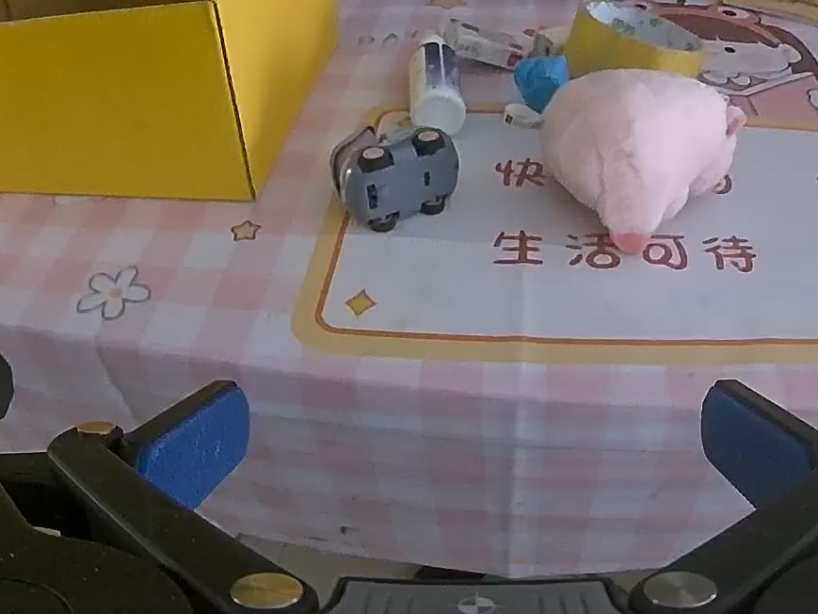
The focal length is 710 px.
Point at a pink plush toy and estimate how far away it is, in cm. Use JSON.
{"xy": [636, 143], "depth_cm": 30.6}
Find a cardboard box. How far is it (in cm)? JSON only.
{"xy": [129, 58], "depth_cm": 31.1}
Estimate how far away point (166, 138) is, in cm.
34.2
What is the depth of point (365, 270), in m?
0.33
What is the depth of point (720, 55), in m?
0.51
